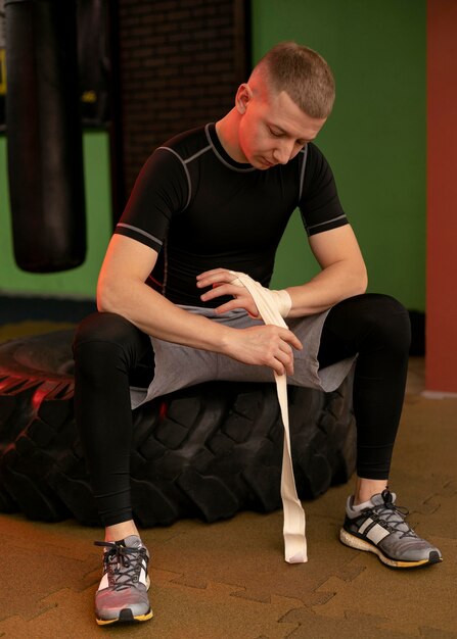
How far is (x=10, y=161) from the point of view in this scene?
3.70 metres

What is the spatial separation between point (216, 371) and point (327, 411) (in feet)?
1.13

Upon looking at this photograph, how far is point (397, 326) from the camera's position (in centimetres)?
196

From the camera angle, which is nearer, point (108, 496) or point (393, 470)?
point (108, 496)

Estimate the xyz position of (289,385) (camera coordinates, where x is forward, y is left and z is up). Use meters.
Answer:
(2.21, -0.14, -0.16)

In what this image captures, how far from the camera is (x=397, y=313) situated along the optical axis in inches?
77.6

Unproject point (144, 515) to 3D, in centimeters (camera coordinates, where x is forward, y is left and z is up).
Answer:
(213, 19, -45)

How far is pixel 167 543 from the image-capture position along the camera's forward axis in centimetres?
206

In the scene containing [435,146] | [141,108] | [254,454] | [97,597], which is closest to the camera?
[97,597]

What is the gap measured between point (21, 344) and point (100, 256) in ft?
9.68

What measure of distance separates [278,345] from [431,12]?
5.76 ft

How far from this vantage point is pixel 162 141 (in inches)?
206

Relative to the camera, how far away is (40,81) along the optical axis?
354 cm

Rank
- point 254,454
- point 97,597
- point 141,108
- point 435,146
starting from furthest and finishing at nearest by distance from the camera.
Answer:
point 141,108 > point 435,146 > point 254,454 > point 97,597

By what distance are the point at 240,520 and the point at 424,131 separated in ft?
8.06

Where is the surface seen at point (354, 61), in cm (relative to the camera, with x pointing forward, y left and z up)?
(423, -57, 116)

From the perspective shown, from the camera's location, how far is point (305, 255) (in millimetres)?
4512

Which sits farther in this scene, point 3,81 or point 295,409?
point 3,81

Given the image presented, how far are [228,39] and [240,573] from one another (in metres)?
3.46

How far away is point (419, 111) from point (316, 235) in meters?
2.19

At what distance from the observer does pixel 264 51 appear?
180 inches

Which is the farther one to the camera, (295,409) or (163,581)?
(295,409)

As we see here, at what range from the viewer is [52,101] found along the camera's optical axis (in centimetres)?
358
